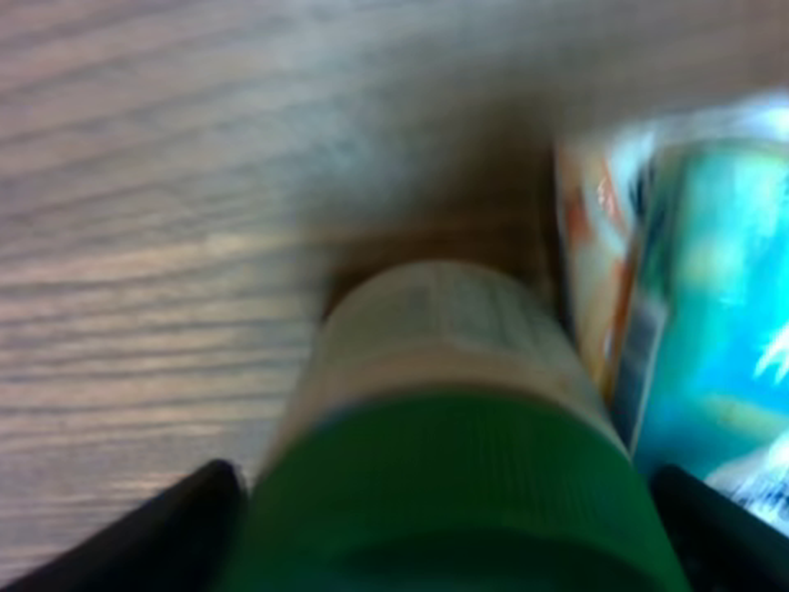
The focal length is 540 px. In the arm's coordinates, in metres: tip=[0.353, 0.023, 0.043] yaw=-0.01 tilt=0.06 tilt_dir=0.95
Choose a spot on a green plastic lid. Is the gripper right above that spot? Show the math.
Green plastic lid: at (456, 490)
Spot straight below the gripper: (442, 354)
Offset right in the image: about 0.000 m
Offset up in the image: about 0.025 m (measured in the arm's xy plane; from this camera angle, the point appears below the landing spot)
Image right, in the arm's axes = (cos(yaw), sin(yaw)) = (cos(-0.01), sin(-0.01)) = (1.000, -0.010)
Image up, in the arm's axes = (-sin(yaw), cos(yaw)) = (0.010, 1.000)
Move = offset right * image right + offset up * image up = 0.000 * (1.000, -0.010) + 0.025 * (0.010, 1.000) = (0.000, 0.025) m
Target = tip + move = (0.353, 0.023) + (0.000, 0.025) = (0.353, 0.048) m
Distance to move = sqrt(0.000^2 + 0.025^2) = 0.025 m
Lined up (within 0.02 m)? 0.025 >= 0.02, so no
